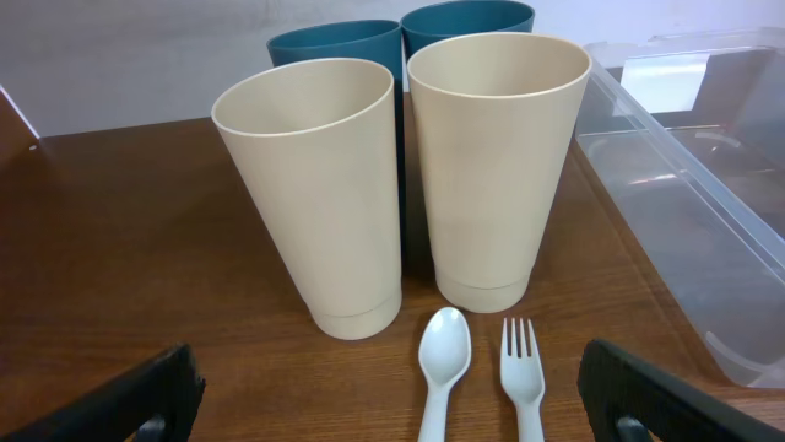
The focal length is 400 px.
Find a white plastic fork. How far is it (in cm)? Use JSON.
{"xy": [521, 367], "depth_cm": 24.6}
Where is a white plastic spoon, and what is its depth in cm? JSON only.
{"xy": [445, 344], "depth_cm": 25.9}
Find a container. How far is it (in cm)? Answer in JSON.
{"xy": [713, 179], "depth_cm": 20.3}
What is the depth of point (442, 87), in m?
0.24
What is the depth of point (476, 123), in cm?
18.2
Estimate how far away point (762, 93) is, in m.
0.36
